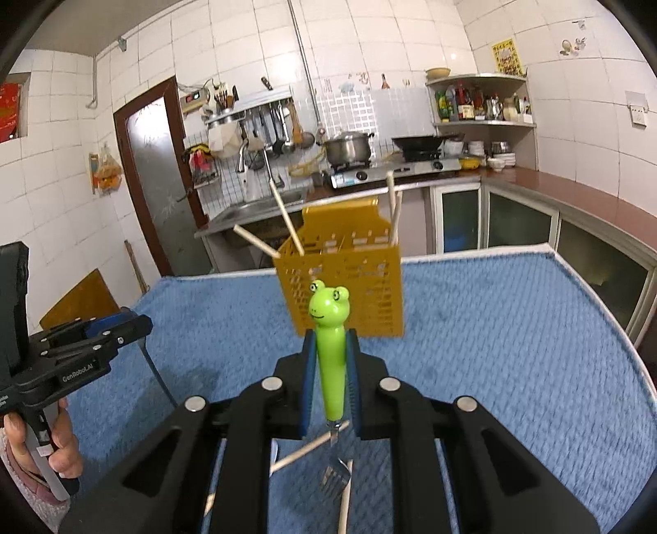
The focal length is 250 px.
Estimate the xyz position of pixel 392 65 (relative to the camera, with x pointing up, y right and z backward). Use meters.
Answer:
(1.407, 0.438, -1.281)

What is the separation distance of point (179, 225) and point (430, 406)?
6.803 feet

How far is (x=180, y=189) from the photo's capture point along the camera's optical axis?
158.2 cm

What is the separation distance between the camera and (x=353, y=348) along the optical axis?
0.101 metres

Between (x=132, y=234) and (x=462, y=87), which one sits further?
(x=132, y=234)

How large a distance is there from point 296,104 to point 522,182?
54.74 inches

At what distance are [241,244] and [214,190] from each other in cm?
62.9

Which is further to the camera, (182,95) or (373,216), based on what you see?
(182,95)

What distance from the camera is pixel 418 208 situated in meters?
1.225

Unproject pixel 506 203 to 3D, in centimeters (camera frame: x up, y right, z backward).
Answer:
(31.9, 85.2, -96.2)

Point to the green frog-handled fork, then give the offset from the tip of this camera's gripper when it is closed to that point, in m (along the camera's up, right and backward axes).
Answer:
[329, 352], offset (-0.001, -0.001, 0.017)

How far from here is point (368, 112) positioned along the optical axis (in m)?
1.437

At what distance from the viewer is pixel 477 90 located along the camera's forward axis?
1.179 metres

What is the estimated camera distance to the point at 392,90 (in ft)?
4.493

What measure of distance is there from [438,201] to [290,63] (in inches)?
51.08

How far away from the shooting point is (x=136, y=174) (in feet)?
4.820

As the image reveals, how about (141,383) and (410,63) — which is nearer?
(141,383)

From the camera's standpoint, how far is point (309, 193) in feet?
4.342
